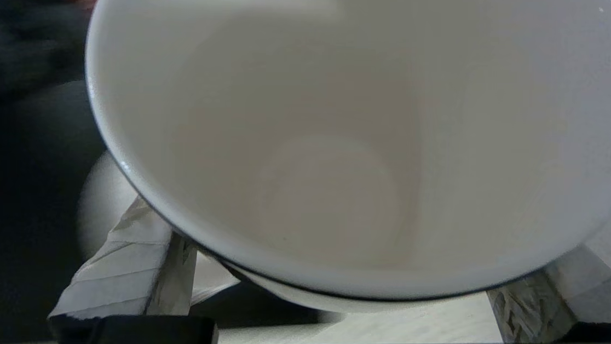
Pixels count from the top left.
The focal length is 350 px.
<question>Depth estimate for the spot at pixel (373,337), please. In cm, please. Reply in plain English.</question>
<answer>The range from the camera to the spot at pixel (373,337) is 16.5 cm.</answer>
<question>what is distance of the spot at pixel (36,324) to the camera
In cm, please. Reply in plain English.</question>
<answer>Seen from the camera, the spot at pixel (36,324) lies at a depth of 16.9 cm.</answer>
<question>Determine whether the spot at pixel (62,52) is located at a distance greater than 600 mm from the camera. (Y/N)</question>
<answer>N.</answer>
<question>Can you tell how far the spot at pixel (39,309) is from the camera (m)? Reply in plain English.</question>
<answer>The z-distance from the camera to the spot at pixel (39,309) is 0.172 m.</answer>
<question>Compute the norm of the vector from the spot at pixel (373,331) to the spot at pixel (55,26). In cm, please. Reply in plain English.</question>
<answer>A string stretched from the spot at pixel (373,331) to the spot at pixel (55,26) would measure 27.1 cm.</answer>
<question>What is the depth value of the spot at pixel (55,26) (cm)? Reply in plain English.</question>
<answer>The spot at pixel (55,26) sits 23.1 cm from the camera.</answer>
